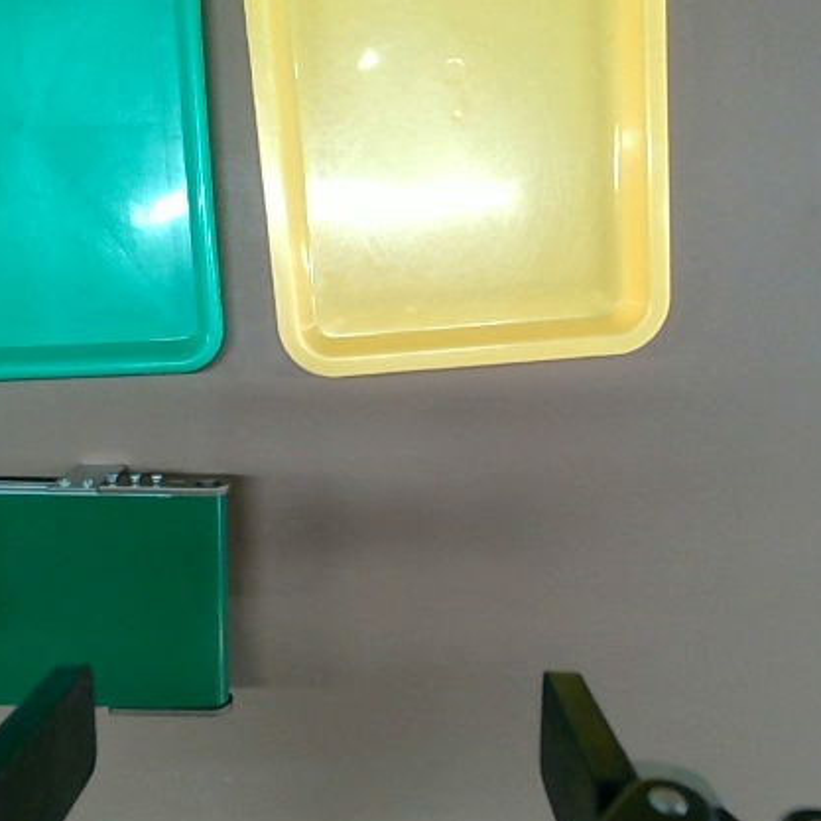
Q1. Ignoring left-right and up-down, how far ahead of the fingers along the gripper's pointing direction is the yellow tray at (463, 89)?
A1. 376 millimeters

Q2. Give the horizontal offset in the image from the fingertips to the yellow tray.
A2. right 74 millimeters

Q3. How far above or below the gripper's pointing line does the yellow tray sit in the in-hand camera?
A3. up 235 millimeters

